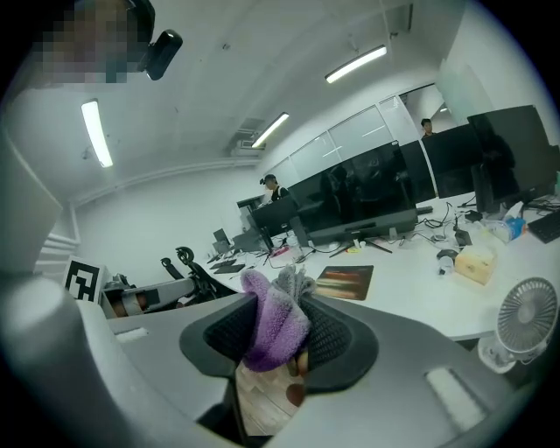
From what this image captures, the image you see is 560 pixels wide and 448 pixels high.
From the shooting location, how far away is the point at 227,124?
252.6cm

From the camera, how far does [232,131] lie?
284.1 cm

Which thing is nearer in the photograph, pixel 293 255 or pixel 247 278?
pixel 247 278

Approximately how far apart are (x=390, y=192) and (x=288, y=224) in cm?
109.6

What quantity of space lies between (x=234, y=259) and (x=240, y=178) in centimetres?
303.3

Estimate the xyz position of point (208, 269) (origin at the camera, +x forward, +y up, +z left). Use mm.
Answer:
(1652, -581, 980)

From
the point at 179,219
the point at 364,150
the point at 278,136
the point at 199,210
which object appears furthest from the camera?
the point at 278,136

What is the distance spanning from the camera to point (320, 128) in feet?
8.292

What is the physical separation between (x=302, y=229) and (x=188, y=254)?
3.416 ft

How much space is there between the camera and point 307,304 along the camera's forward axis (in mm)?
89

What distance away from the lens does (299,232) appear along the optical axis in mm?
1030

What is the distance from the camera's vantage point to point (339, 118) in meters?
2.189

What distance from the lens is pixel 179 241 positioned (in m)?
2.597

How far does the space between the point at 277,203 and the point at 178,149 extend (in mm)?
2959

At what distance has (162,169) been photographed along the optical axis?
7.165 feet

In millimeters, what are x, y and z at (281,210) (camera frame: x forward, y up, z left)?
(1495, 188, -17)

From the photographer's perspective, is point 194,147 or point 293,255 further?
point 194,147
